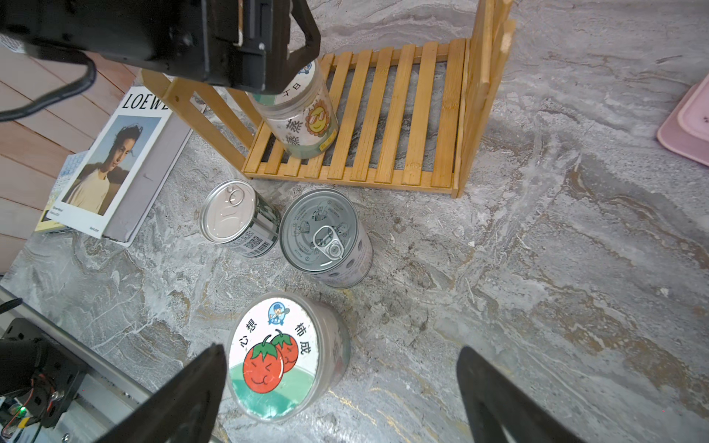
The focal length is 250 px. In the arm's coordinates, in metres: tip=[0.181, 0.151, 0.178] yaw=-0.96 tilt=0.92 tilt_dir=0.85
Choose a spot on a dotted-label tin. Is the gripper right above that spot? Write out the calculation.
Dotted-label tin: pixel (324, 237)
Going straight down, the gripper lands at: (391, 347)
Gap right in the picture ≈ -0.045 m
Gap up in the picture ≈ 0.083 m
Picture right, in the arm's axes = (cos(yaw), sin(yaw)) = (cos(-0.96), sin(-0.96)) = (0.574, -0.819)
Picture up, in the arm's axes = (-sin(yaw), cos(yaw)) = (0.819, 0.574)
Move = gap right × picture right + gap up × picture up = -0.045 × (0.574, -0.819) + 0.083 × (0.819, 0.574) = (0.042, 0.084) m
New position = tip + move = (0.181, 0.151) + (0.042, 0.084) = (0.223, 0.235) m
Distance to move = √(0.042² + 0.084²) = 0.094 m
Lined up (within 0.02 m)? 0.094 ≥ 0.02, so no
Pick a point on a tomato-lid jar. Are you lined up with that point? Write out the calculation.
Tomato-lid jar: pixel (284, 356)
Going straight down, the gripper lands at: (391, 347)
Gap right in the picture ≈ -0.069 m
Gap up in the picture ≈ -0.005 m
Picture right, in the arm's axes = (cos(yaw), sin(yaw)) = (cos(-0.96), sin(-0.96)) = (0.574, -0.819)
Picture up, in the arm's axes = (-sin(yaw), cos(yaw)) = (0.819, 0.574)
Move = gap right × picture right + gap up × picture up = -0.069 × (0.574, -0.819) + (-0.005) × (0.819, 0.574) = (-0.044, 0.054) m
New position = tip + move = (0.181, 0.151) + (-0.044, 0.054) = (0.137, 0.205) m
Distance to move = √((-0.044)² + 0.054²) = 0.070 m
Lined up (within 0.02 m)? 0.070 ≥ 0.02, so no
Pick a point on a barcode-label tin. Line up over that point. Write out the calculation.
Barcode-label tin: pixel (239, 218)
Going straight down, the gripper lands at: (391, 347)
Gap right in the picture ≈ -0.155 m
Gap up in the picture ≈ 0.121 m
Picture right, in the arm's axes = (cos(yaw), sin(yaw)) = (cos(-0.96), sin(-0.96)) = (0.574, -0.819)
Picture up, in the arm's axes = (-sin(yaw), cos(yaw)) = (0.819, 0.574)
Move = gap right × picture right + gap up × picture up = -0.155 × (0.574, -0.819) + 0.121 × (0.819, 0.574) = (0.010, 0.196) m
New position = tip + move = (0.181, 0.151) + (0.010, 0.196) = (0.191, 0.347) m
Distance to move = √(0.010² + 0.196²) = 0.196 m
Lined up before the move (within 0.02 m)? 0.196 ≥ 0.02, so no
